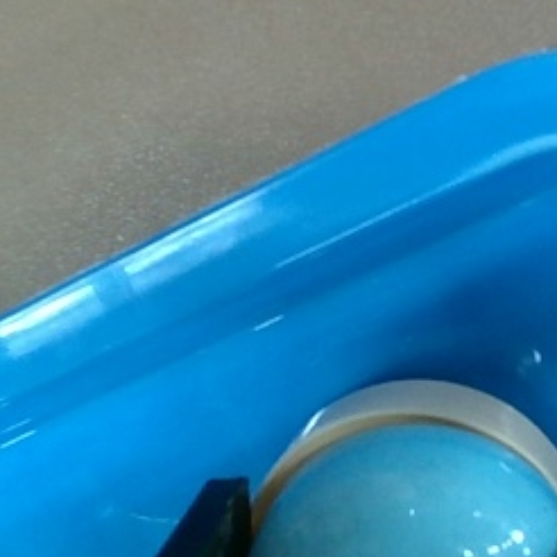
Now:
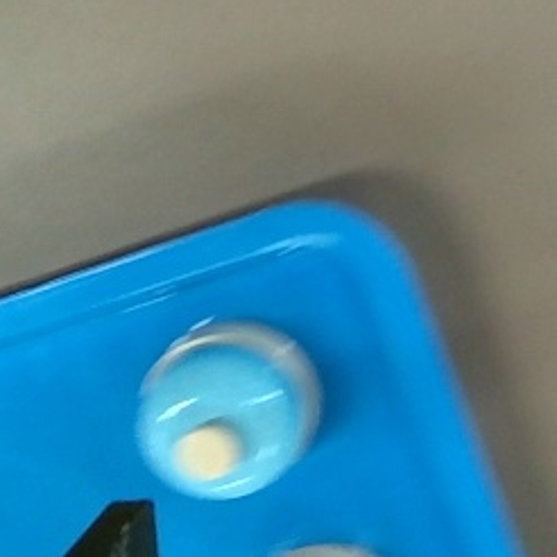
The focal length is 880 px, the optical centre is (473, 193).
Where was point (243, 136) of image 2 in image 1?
out of view
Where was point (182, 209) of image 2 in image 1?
[294, 144]
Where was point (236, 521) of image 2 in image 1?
out of view
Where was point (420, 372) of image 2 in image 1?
out of view
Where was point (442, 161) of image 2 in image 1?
out of view
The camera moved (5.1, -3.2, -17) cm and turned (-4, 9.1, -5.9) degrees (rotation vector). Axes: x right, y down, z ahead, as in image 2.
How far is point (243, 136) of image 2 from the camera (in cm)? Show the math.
Same point in image 1: out of view, so can't triangulate
Estimated depth ≈ 32.2 cm
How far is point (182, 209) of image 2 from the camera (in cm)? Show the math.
Same point in image 1: (294, 144)
Lens distortion: small
Without the rotation = (294, 144) rotated by (4, -9.1, 5.9) degrees = (150, 52)
Shift in y = 52 - 209 = -157 px
Pixels from centre = 52 - 193 = -141 px
Depth = (focal length · move down - pixels from centre · move ahead) / shift = (880 · (-3.2) - (-141) · (-17)) / (-157) = (-2816 - 2397) / (-157) = -5213 / (-157) = 33.2 cm
